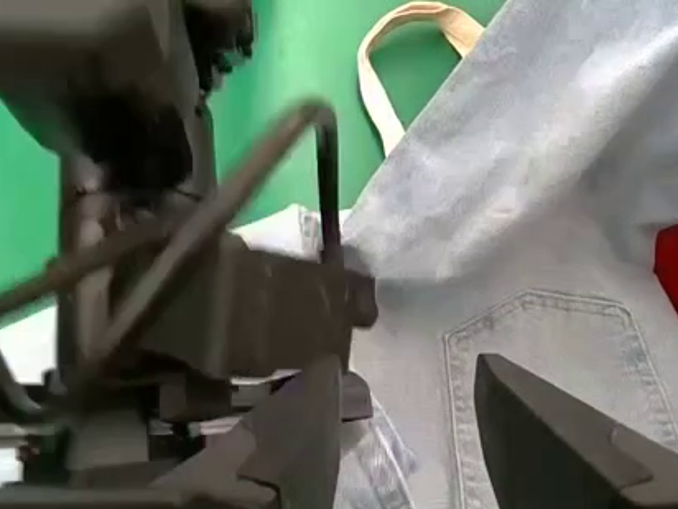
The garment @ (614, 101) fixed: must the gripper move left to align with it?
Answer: no
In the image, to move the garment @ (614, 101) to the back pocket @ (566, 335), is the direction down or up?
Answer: down
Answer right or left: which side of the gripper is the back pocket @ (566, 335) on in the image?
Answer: right
